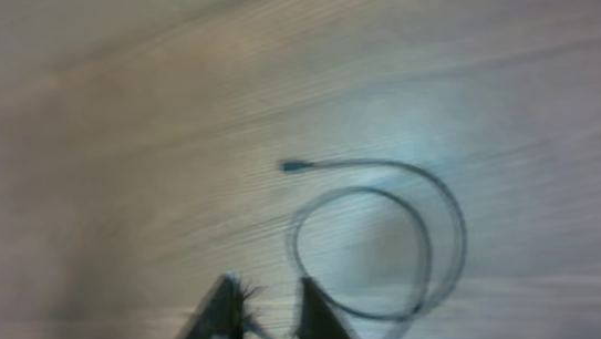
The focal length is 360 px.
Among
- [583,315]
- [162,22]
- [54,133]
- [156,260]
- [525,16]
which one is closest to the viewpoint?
[583,315]

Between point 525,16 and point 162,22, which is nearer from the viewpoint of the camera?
point 525,16

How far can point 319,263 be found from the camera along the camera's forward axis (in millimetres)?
396

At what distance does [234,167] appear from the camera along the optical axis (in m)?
0.433

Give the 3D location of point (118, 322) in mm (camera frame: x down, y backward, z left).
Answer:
(198, -449, 234)

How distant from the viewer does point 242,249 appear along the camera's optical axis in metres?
0.419

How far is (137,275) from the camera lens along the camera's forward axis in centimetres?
45.0

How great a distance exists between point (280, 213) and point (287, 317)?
11.4 centimetres

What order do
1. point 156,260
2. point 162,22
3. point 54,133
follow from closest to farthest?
point 156,260 → point 162,22 → point 54,133

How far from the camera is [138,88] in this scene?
0.483 meters

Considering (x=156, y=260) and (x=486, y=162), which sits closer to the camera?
(x=486, y=162)

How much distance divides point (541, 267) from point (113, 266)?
485 millimetres

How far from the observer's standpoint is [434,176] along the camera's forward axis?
1.236ft

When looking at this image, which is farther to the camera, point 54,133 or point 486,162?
point 54,133

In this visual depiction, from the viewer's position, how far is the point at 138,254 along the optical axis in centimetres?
45.3

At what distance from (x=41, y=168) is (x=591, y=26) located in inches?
27.53

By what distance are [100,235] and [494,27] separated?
0.536 metres

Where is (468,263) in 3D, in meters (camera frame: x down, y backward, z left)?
(0.090, -0.360, -0.162)

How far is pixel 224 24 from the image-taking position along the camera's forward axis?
0.460m

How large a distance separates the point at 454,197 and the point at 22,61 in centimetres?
60.9

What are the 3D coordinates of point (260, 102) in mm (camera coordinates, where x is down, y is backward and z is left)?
(-82, -434, 49)

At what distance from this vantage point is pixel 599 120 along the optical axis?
34.7 cm

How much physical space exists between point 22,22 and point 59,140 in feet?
0.548
